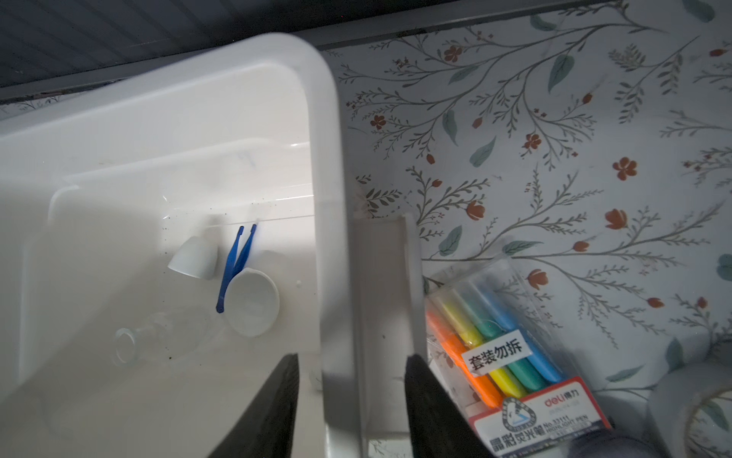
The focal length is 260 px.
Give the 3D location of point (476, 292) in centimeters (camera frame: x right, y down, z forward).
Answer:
(10.9, 5.8, 22.5)

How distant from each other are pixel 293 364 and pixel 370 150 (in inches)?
8.69

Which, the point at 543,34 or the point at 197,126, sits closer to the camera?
the point at 197,126

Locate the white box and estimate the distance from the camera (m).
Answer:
[324,158], 0.096 m

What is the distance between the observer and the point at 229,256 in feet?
0.988

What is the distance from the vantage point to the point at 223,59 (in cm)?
11.0

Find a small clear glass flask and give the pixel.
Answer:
(158, 337)

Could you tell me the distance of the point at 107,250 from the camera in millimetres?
280

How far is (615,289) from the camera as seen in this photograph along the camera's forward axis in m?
0.207

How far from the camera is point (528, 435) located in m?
0.202

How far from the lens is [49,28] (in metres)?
0.339

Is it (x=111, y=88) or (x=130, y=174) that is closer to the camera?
(x=111, y=88)

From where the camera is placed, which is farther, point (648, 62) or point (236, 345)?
point (236, 345)

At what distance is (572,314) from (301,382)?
260 millimetres

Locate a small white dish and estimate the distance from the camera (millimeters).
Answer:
(193, 258), 310 millimeters

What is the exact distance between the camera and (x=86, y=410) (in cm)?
24.2

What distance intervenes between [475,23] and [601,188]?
0.182m

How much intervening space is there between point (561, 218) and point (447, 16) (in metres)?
0.216

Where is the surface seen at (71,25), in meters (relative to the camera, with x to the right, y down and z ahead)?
(-0.366, -0.241, 0.333)

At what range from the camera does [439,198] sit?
0.248m

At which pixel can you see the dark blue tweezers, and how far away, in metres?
(235, 265), 0.297 metres
